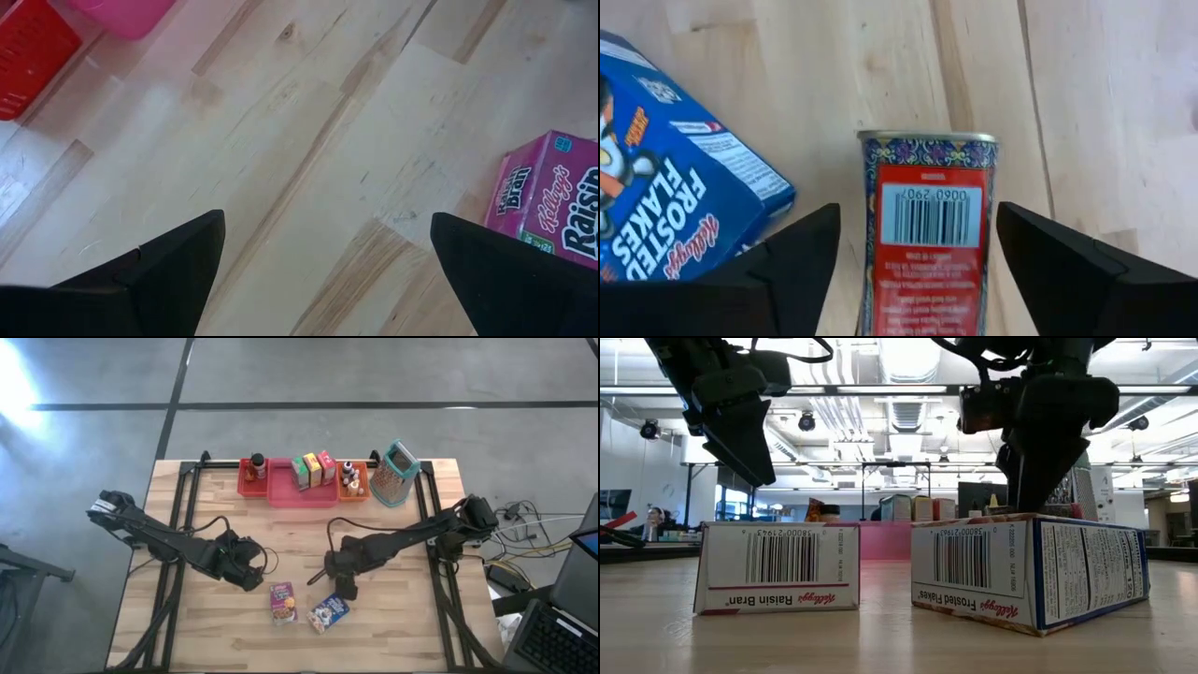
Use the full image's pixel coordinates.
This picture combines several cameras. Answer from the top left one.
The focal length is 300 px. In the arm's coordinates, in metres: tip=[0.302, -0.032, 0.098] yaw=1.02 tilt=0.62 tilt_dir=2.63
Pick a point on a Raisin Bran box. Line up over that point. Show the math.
Raisin Bran box: at (552, 196)
Where the gripper would land: (322, 238)
Error right in the picture: about 0.117 m
Error up in the picture: about 0.016 m
Picture right, in the arm's axes = (cos(yaw), sin(yaw)) = (cos(1.02), sin(1.02)) = (0.523, 0.852)
Picture up, in the arm's axes = (-sin(yaw), cos(yaw)) = (-0.852, 0.523)
Move = error right * picture right + error up * picture up = 0.117 * (0.523, 0.852) + 0.016 * (-0.852, 0.523) = (0.048, 0.108) m
Target = tip + move = (0.302, -0.032) + (0.048, 0.108) = (0.350, 0.076) m
Length of the move = sqrt(0.048^2 + 0.108^2) = 0.118 m
Lined up before the move (within 0.02 m)? 0.118 >= 0.02, so no
